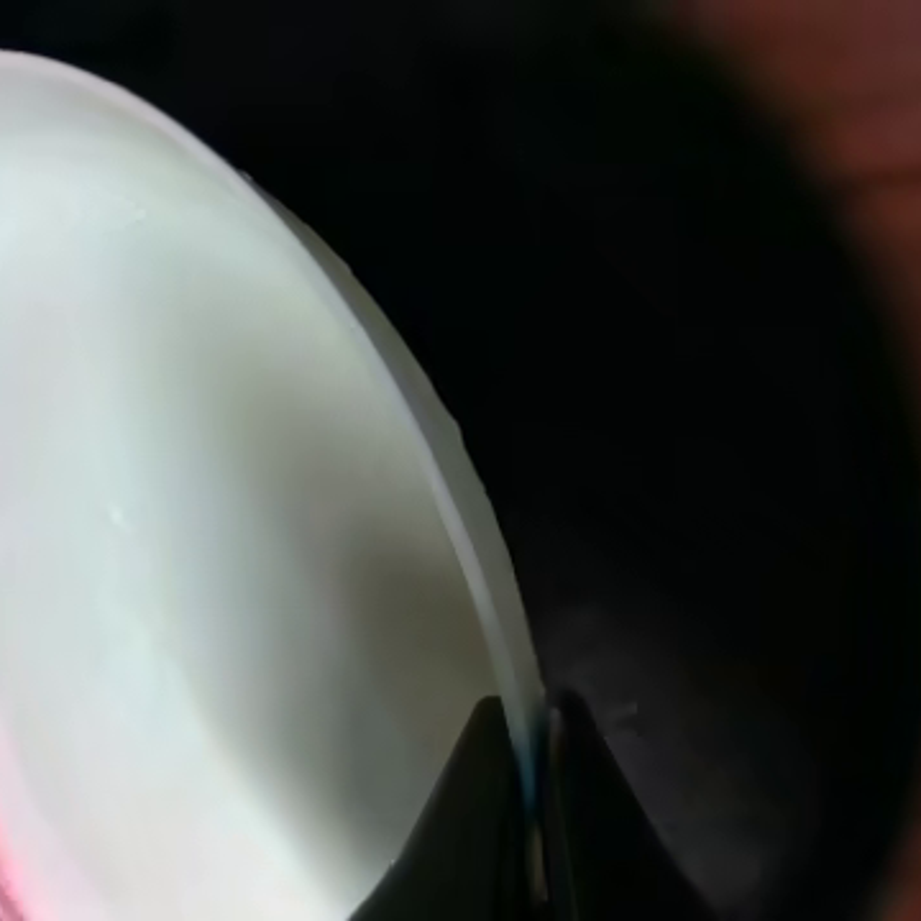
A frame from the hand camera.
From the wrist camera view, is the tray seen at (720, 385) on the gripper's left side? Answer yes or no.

No.

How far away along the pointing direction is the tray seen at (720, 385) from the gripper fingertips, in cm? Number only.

15.2

